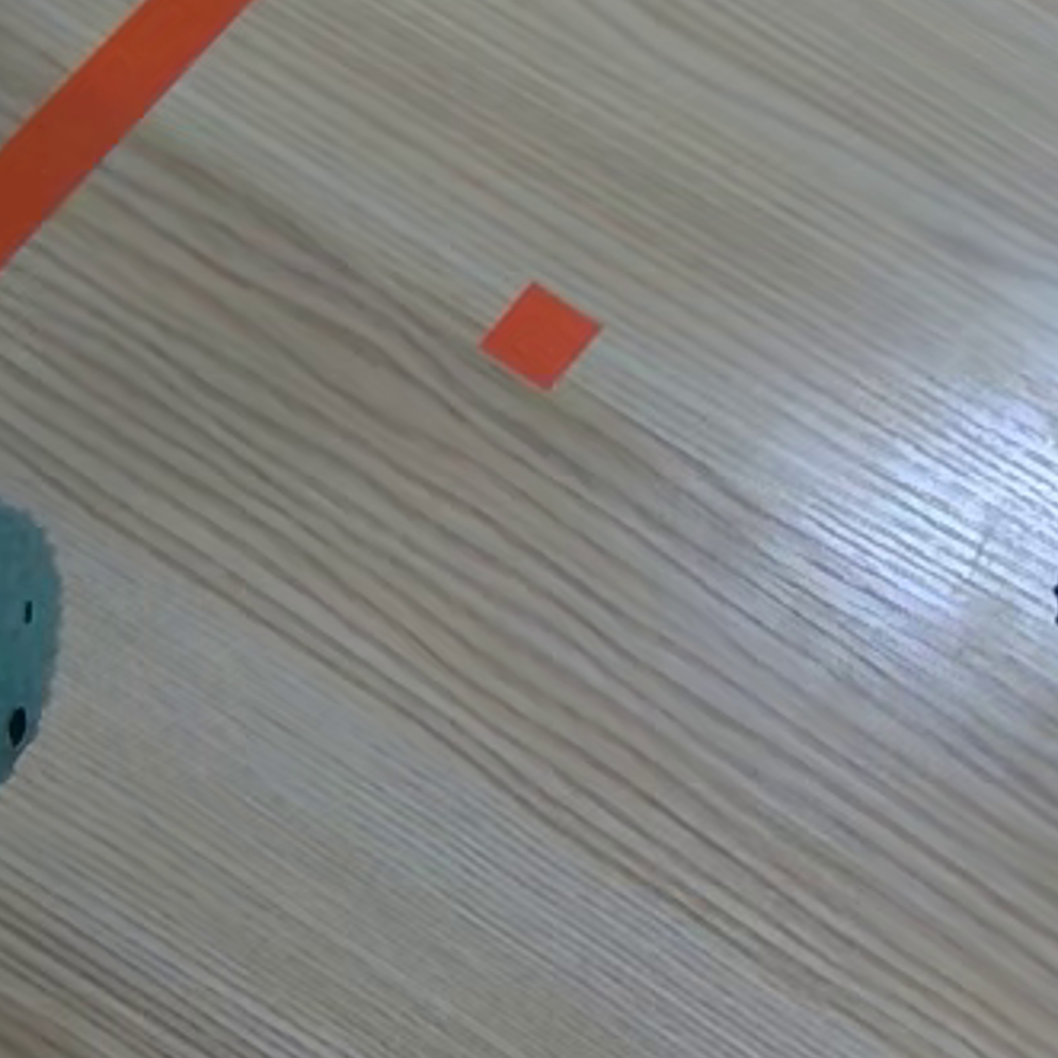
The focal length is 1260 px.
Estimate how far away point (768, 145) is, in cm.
30.5
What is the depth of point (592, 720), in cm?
26.0
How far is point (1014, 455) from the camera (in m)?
0.286
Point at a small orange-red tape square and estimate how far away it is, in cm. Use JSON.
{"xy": [538, 337], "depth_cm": 28.4}
